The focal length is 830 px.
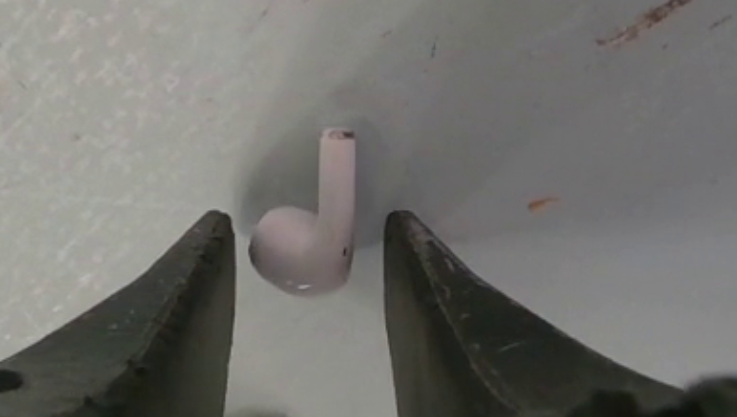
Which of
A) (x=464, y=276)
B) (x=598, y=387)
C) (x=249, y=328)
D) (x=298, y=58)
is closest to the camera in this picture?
(x=598, y=387)

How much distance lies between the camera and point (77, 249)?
16.2cm

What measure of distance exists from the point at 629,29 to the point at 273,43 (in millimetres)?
57

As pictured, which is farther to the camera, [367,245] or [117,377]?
[367,245]

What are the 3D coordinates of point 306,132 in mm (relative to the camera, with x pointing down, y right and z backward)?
(-13, -11, -143)

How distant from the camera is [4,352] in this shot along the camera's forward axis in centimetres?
17.9

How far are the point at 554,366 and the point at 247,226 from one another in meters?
0.086

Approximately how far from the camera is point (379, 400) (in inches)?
6.97

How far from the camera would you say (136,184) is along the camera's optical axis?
0.152 m

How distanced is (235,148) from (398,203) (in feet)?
0.101

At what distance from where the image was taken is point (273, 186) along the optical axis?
150 millimetres

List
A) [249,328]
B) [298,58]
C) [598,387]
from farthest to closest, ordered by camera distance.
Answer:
[249,328]
[298,58]
[598,387]

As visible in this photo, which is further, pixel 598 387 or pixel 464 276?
pixel 464 276

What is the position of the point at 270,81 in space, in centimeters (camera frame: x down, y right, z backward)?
(-2.2, -1.7, -13.9)

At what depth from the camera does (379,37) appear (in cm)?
13.3

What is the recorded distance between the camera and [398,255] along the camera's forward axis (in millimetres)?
126

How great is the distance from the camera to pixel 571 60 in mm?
133

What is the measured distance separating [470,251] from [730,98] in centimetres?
5.1

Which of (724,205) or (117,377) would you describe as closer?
(117,377)

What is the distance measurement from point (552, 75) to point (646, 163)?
0.023 metres

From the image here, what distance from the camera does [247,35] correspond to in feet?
0.440

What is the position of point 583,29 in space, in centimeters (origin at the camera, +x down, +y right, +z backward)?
(-2.8, 3.4, -13.0)

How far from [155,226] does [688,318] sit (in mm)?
101
